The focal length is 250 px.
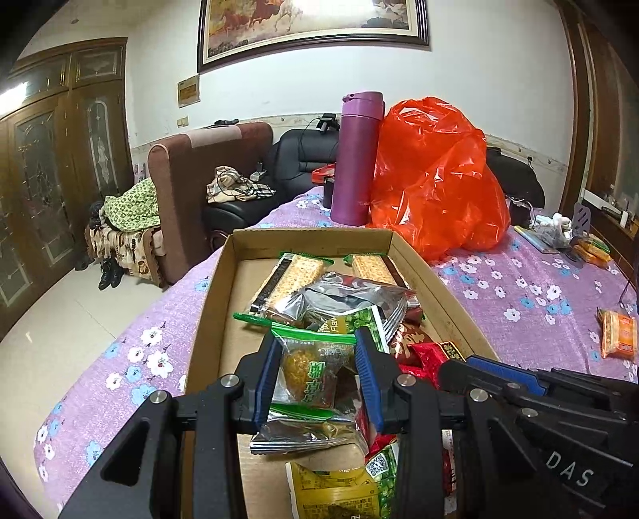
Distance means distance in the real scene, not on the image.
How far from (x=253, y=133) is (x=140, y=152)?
1.92m

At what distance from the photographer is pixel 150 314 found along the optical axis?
0.21m

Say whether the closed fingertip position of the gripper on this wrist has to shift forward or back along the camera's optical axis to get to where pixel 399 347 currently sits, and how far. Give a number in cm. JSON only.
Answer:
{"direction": "forward", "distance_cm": 2.6}

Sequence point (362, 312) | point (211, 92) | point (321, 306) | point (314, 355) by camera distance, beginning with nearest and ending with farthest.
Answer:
point (314, 355), point (362, 312), point (321, 306), point (211, 92)

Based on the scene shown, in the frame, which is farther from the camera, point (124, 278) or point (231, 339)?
point (124, 278)

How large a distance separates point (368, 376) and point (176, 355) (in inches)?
6.56

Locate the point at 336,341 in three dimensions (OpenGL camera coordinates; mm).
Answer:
(8, -35, -112)

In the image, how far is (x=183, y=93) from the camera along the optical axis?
165.9 cm

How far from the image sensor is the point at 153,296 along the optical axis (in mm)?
1366

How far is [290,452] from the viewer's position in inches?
4.46

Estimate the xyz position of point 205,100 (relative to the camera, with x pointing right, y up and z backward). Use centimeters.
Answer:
(-102.8, 153.0, -166.1)

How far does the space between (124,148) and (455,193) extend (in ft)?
11.17

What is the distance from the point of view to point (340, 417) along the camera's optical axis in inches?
4.62

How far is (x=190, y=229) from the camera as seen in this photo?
1201 millimetres

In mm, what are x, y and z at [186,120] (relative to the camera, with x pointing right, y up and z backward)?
(-1298, 1452, -1822)

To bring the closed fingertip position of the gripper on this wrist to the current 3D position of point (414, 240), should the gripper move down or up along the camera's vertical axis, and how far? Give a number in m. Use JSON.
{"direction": "up", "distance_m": 0.071}

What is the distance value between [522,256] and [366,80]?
159.8cm

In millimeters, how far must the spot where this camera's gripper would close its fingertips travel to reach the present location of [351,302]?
51

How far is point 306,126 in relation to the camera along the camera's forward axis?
153.2cm

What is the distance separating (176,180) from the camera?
1008mm

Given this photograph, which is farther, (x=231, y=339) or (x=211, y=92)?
(x=211, y=92)

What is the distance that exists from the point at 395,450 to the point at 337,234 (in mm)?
237

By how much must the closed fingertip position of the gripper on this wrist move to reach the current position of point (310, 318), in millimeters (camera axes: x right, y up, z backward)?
(-6, -2, -47)

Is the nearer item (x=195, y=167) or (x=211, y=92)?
(x=195, y=167)

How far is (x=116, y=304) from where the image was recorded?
4.188ft

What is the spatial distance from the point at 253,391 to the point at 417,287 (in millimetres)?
218

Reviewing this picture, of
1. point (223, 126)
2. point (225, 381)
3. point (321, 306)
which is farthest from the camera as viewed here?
point (223, 126)
